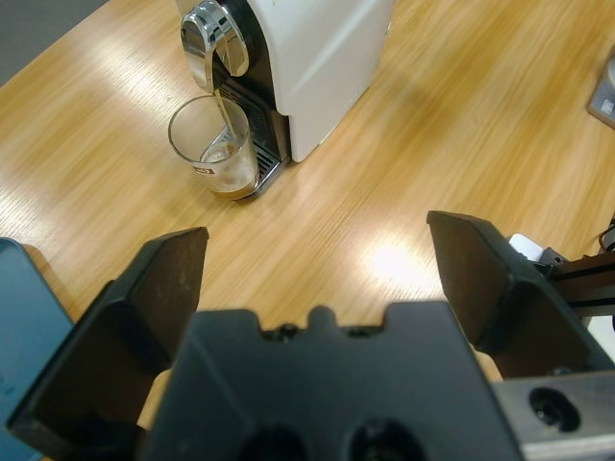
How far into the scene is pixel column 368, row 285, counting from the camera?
13.3 inches, roughly.

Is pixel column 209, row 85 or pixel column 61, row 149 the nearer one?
Pretty sure it's pixel column 209, row 85.

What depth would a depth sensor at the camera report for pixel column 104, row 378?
2.7 inches.

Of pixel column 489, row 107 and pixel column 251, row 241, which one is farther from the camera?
Pixel column 489, row 107.

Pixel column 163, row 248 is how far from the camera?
3.6 inches, roughly.

